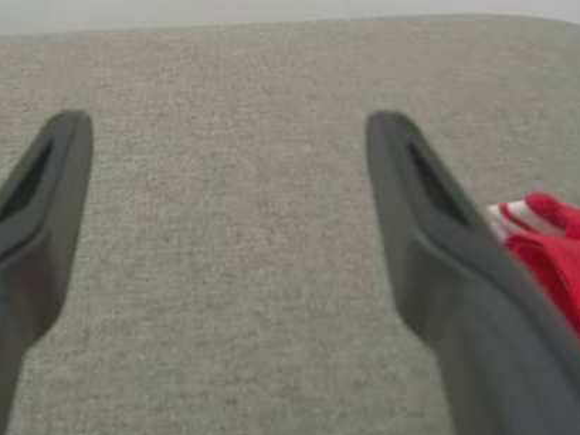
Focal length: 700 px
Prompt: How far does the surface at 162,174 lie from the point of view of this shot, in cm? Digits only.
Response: 29.2

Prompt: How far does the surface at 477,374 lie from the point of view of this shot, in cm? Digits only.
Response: 7.8

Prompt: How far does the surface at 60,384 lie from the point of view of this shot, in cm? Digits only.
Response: 21.9

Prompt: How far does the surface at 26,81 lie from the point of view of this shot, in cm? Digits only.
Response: 34.8

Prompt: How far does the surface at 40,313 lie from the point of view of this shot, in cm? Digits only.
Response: 8.5

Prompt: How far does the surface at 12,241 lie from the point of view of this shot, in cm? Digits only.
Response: 8.1

